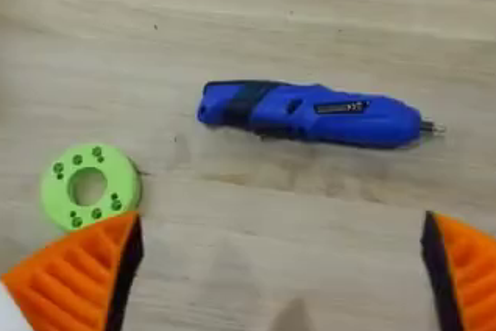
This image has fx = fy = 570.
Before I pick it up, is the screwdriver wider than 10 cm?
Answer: no
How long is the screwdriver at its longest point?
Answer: 22.2 cm
